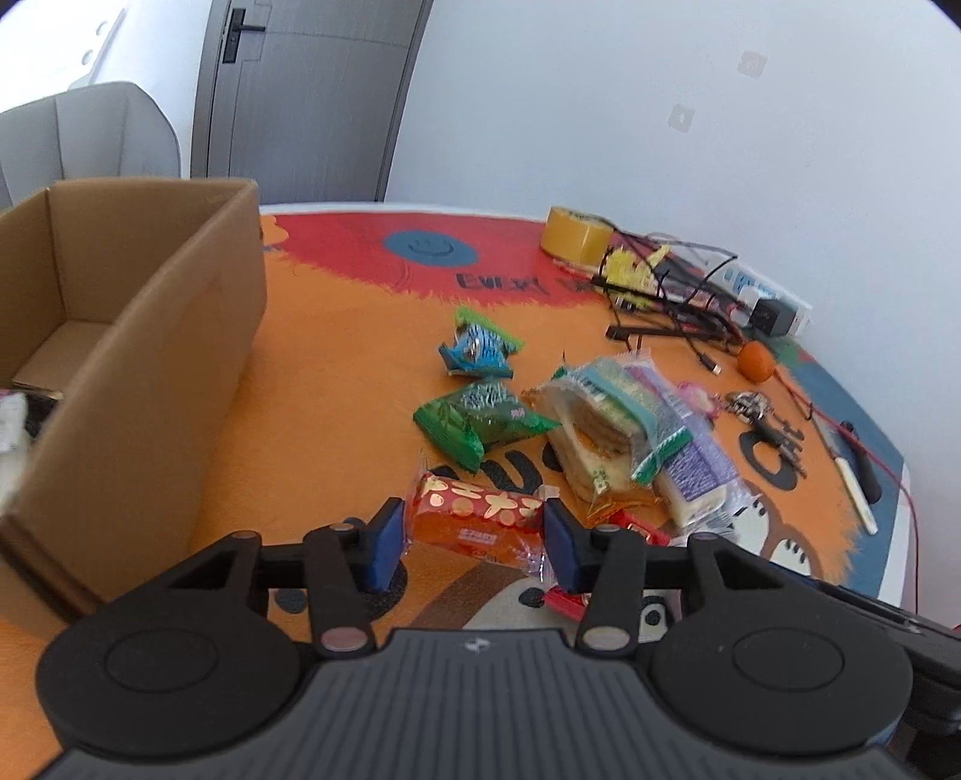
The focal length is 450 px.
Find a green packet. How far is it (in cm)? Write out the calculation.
Pixel: (478, 418)
Edges: (466, 386), (499, 445)
Apparent size = sqrt((499 - 466)^2 + (445 - 386)^2) = 68 px
Actual size: about 3.3 cm
Depth = focal length * actual size / apparent size = 450 * 3.3 / 68 = 21.8 cm
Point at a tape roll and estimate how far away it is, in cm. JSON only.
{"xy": [572, 236], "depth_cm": 47.9}
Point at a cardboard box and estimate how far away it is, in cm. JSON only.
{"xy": [151, 258], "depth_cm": 19.6}
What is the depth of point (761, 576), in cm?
7.3
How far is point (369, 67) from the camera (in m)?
1.420
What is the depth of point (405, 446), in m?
0.223
